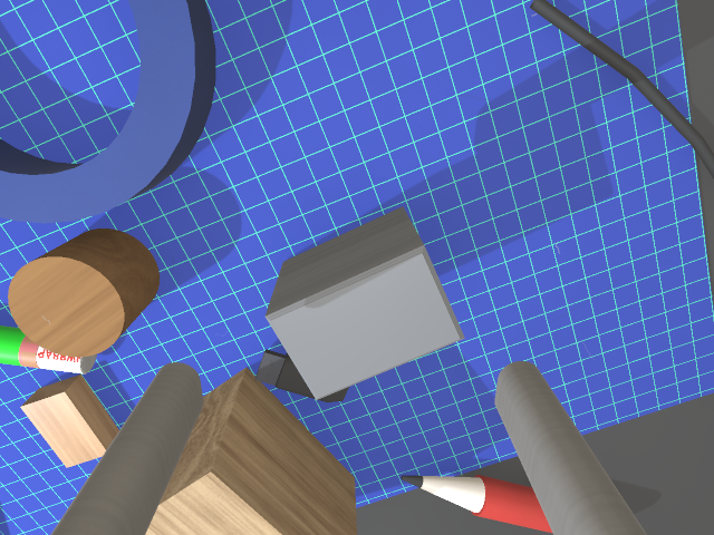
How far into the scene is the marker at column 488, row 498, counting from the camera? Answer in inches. 8.2
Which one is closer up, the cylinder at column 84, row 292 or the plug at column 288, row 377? cylinder
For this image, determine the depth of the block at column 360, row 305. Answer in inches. 5.2
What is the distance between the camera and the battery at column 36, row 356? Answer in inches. 6.9
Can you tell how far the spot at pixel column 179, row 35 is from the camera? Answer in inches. 5.1
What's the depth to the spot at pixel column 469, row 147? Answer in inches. 6.6
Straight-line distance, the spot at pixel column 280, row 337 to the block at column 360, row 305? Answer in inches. 1.0
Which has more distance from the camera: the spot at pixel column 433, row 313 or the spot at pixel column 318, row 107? spot at pixel column 318, row 107
